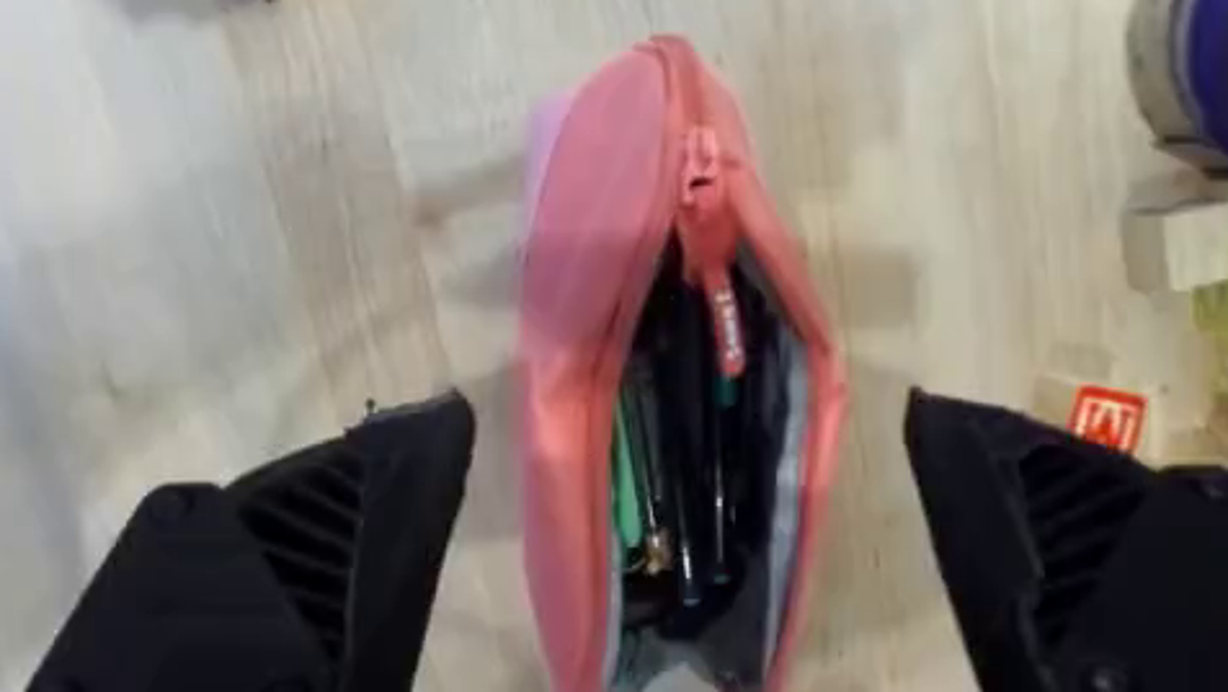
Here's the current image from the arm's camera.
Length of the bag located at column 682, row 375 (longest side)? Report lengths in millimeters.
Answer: Somewhere around 220 mm.
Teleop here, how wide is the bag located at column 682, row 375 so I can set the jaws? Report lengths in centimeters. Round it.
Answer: Around 11 cm, I'd say.
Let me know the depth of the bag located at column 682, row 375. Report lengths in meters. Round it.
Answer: It's 0.33 m away.
